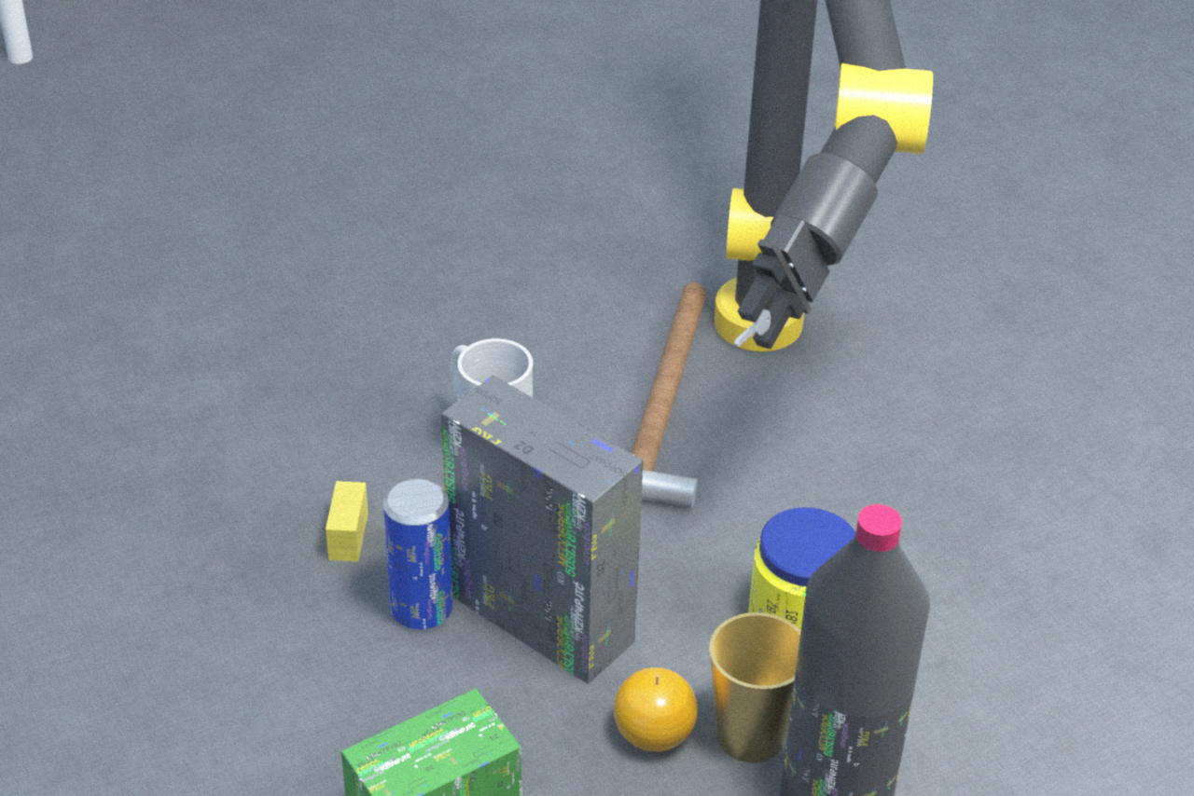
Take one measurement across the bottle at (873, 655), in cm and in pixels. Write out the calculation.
Real size ≈ 8.6 cm
Edge pixels: (798, 646), (918, 661)
Size in pixels = √((918 - 798)² + (661 - 646)²) = 121 px
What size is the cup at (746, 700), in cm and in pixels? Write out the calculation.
Real size ≈ 12.0 cm
Edge pixels: (739, 760), (758, 612)
Size in pixels = √((758 - 739)² + (760 - 612)²) = 149 px
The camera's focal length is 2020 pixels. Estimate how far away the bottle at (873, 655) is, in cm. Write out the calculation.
Distance = focal length · real size / size in pixels = 2020 · 8.6 / 121 = 143.6 cm
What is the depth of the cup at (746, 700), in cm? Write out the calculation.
Distance = focal length · real size / size in pixels = 2020 · 12.0 / 149 = 162.7 cm
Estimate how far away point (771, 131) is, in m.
1.868
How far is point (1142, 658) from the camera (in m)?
1.704
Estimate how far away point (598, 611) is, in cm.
162.4
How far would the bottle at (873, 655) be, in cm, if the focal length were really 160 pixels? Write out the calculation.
Distance = focal length · real size / size in pixels = 160 · 8.6 / 121 = 11.4 cm
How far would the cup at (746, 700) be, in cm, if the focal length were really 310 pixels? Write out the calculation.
Distance = focal length · real size / size in pixels = 310 · 12.0 / 149 = 25.0 cm
